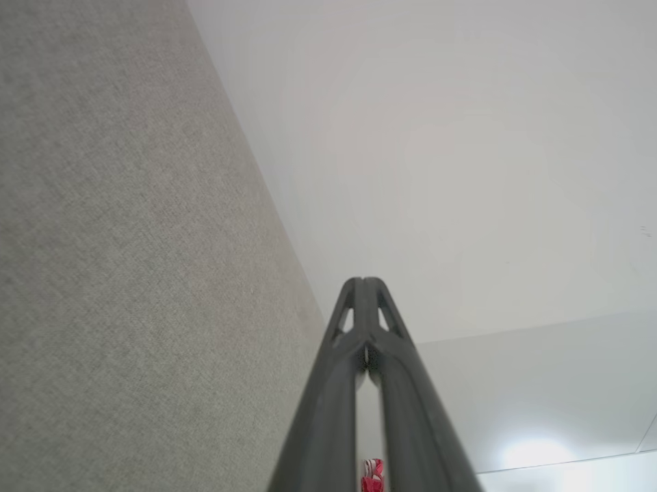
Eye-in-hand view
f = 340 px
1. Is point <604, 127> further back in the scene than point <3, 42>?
yes
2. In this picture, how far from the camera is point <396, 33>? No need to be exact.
approx. 16 inches
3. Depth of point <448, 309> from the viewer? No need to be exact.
approx. 27 inches
